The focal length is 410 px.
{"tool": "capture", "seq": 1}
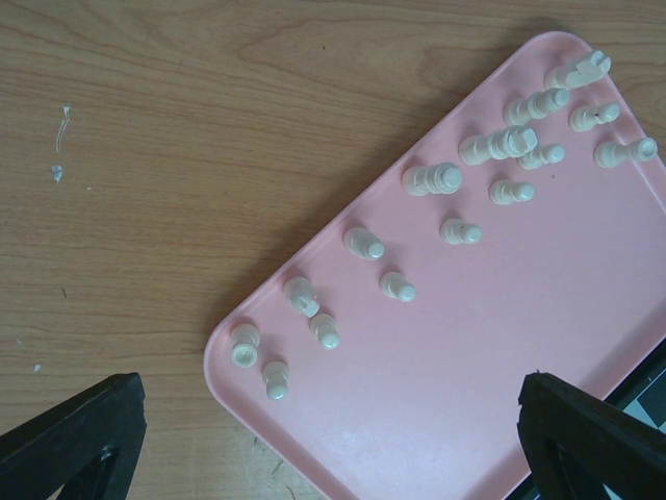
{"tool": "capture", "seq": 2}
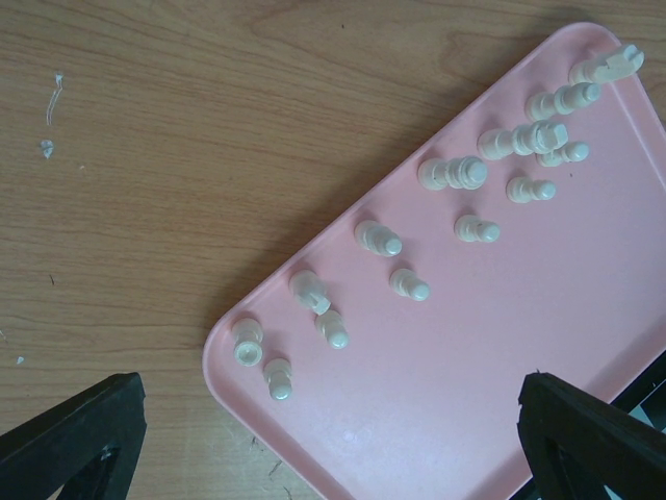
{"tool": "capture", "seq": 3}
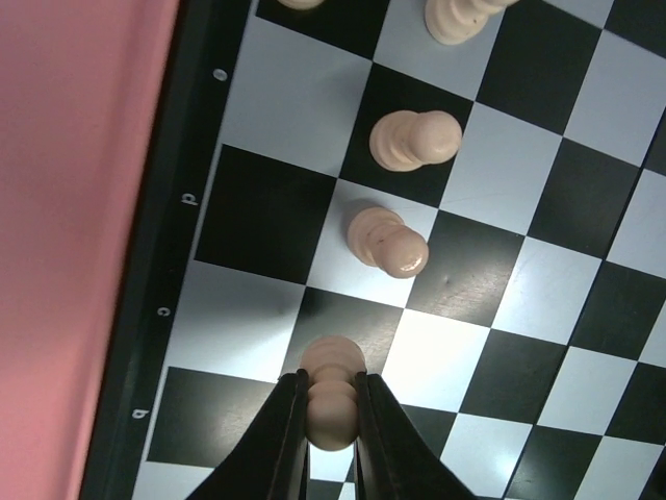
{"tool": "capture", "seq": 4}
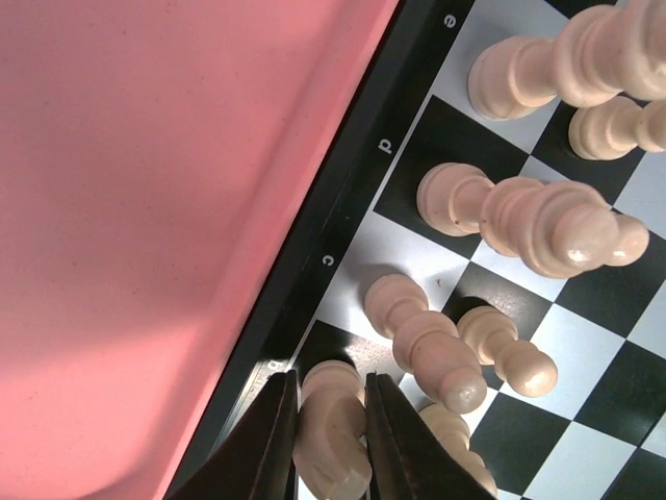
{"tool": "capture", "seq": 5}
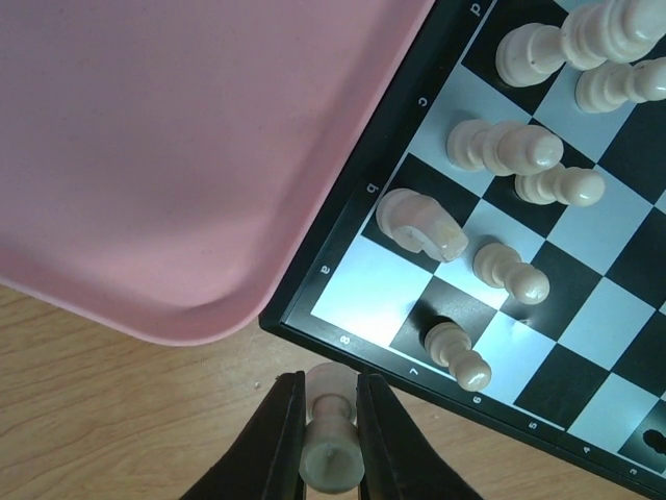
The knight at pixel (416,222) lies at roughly 106 millimeters from the camera.
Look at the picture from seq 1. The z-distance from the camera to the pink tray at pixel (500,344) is 272 millimeters.
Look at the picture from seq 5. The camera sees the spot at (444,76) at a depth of 128 millimeters.
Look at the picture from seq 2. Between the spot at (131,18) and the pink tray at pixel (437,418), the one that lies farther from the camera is the pink tray at pixel (437,418).
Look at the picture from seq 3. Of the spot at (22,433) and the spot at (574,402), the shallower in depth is the spot at (22,433).
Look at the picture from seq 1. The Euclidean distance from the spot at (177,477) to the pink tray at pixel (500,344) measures 221 millimeters.
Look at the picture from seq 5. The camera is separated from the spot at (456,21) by 124 millimeters.
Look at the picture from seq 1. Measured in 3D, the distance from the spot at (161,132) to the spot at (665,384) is 370 millimeters.
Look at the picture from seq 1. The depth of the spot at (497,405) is 277 millimeters.
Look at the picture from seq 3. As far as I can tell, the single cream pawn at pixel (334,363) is 98 millimeters from the camera.
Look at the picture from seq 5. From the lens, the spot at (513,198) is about 143 millimeters away.
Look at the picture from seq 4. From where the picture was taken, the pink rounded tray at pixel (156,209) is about 105 millimeters away.
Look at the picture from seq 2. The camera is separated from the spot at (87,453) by 74 millimeters.
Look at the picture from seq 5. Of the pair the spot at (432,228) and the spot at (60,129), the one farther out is the spot at (60,129).
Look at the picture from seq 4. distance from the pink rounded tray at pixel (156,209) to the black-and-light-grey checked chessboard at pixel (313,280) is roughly 44 millimeters
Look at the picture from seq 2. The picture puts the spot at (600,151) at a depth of 257 millimeters.
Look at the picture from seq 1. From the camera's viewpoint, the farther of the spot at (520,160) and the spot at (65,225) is the spot at (520,160).
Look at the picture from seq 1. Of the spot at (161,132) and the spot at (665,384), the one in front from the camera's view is the spot at (161,132).
